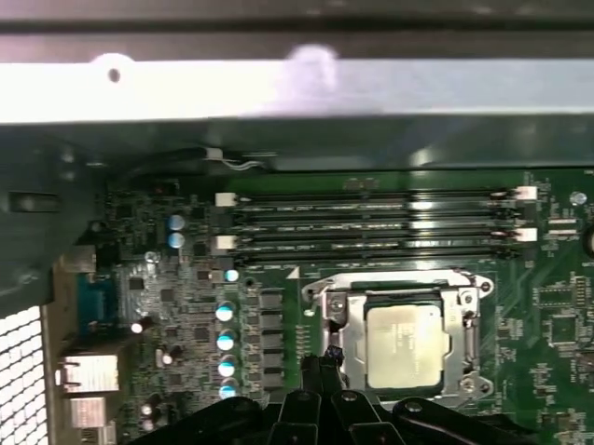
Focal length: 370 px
[request] Give me the direct distance from the seated cpu @ (402, 346) to the spot at pixel (26, 172).
[reply] Best guess: 6.9 in.
[request] What's the distance to the seated cpu @ (402, 346) from the camera position?
[reply] Roughly 7.5 in.
[request] Straight-line distance, the spot at pixel (396, 318) to the spot at pixel (198, 165)?
[reply] About 4.9 in.
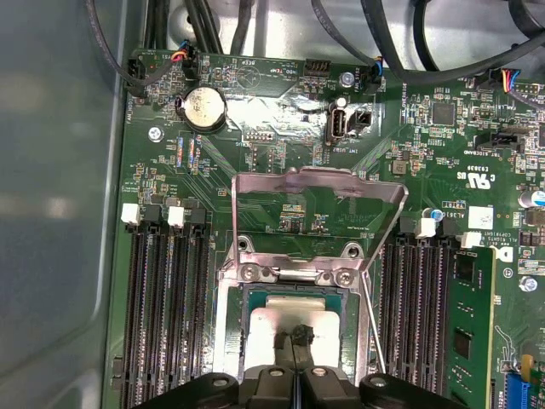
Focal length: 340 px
[request] Give me the direct distance from the small flat square cpu @ (265, 333) to the round silver coin battery @ (205, 107).
[reply] Best guess: 4.4 in.
[request] What's the distance to the round silver coin battery @ (205, 107) from the camera position?
[reply] Roughly 6.5 in.
[request] Straight-line distance, the spot at pixel (132, 118) to the spot at pixel (26, 78)?
[reply] About 2.6 in.
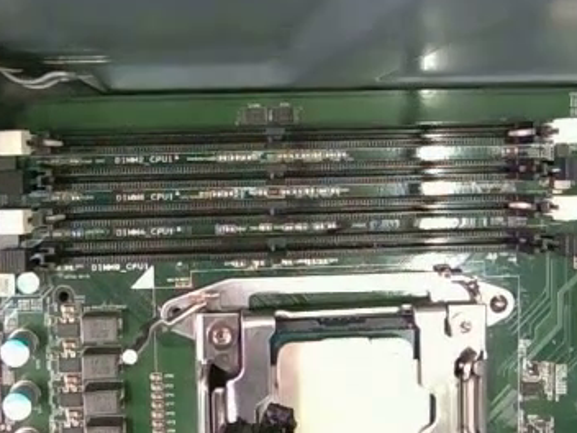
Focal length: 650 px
[request] Give me the direct distance from the spot at pixel (343, 427) to the cpu @ (356, 414).
[reply] Best guess: 0.2 in.
[request] What's the distance to the cpu @ (356, 414) from the camera position?
[reply] Roughly 7.4 in.
[request] Straight-line distance, the spot at pixel (299, 376) to the spot at pixel (377, 332)?
[reply] About 1.0 in.
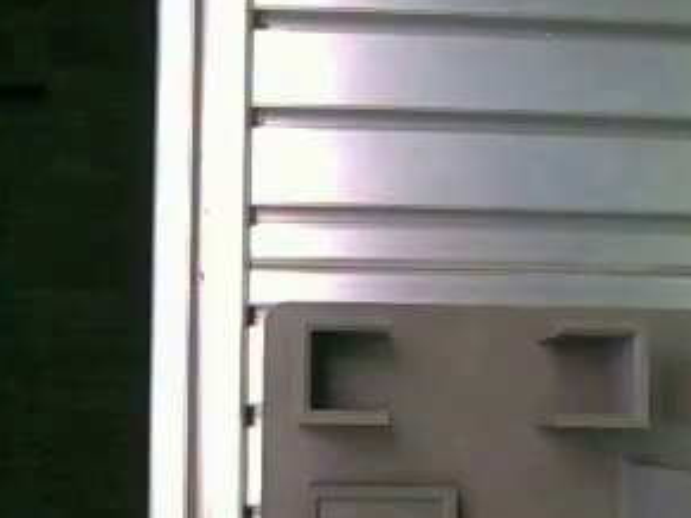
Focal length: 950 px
[request] Give me the direct distance from the spot at pixel (402, 291) to the spot at pixel (509, 162).
[reply] Best guess: 2.7 in.
[request] What's the distance to the spot at pixel (129, 5) from the camera position?
[reply] Roughly 50.6 in.
[request] Straight-line distance, the spot at pixel (46, 288) to the spot at pixel (440, 238)?
[reply] About 36.6 in.
